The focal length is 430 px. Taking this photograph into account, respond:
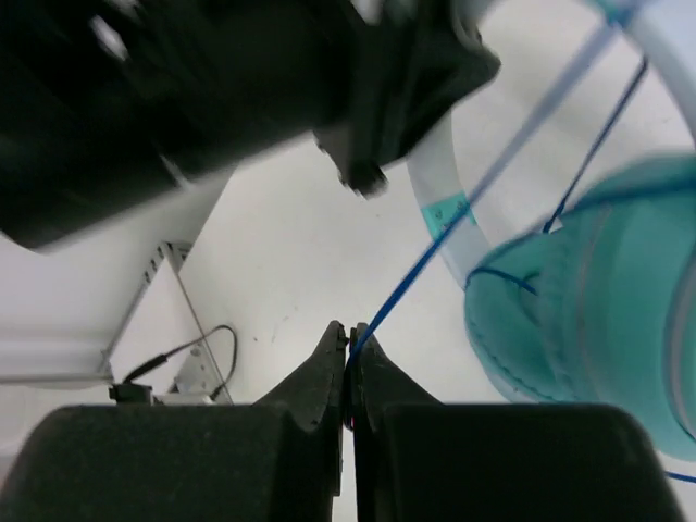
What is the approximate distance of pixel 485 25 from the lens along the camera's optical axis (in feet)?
1.288

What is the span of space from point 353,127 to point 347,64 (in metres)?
0.018

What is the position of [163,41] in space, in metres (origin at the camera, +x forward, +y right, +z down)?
(0.108, -0.048, -0.057)

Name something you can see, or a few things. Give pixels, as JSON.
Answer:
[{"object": "headband", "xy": [446, 218]}, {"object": "teal ear cup", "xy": [598, 295]}, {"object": "thin blue cable", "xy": [439, 245]}]

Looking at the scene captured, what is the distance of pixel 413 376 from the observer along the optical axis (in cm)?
39.3

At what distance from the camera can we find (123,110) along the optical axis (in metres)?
0.105

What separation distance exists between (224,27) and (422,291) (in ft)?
1.030

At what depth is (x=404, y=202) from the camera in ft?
1.402

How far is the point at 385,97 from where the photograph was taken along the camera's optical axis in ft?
0.430

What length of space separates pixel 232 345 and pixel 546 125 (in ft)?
1.521

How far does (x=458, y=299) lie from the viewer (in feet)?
1.222

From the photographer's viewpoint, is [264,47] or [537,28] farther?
[537,28]

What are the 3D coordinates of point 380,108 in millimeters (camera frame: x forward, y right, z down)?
(133, 8, -49)

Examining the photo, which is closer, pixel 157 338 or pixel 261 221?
pixel 261 221

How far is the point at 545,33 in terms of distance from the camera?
354mm

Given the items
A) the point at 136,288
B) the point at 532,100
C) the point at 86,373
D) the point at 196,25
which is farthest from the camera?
the point at 86,373

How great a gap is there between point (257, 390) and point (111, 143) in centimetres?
47.7

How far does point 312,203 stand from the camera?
0.518m
